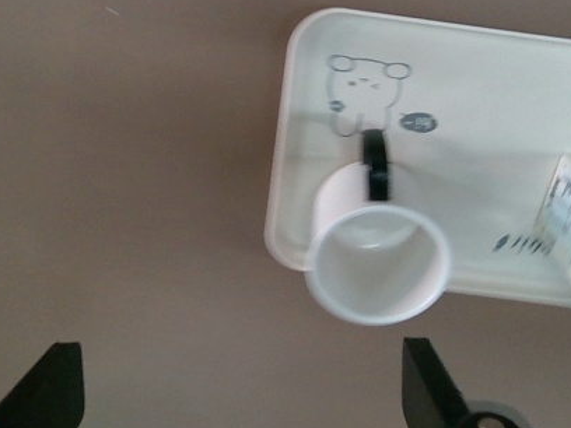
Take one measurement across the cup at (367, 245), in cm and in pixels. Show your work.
True span ≈ 11.6 cm
Edge pixels: (331, 174), (405, 318)
Span in the image = √((405 − 331)² + (318 − 174)²) = 162 px
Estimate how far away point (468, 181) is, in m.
0.422
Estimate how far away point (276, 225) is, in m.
0.446
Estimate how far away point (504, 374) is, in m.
0.495
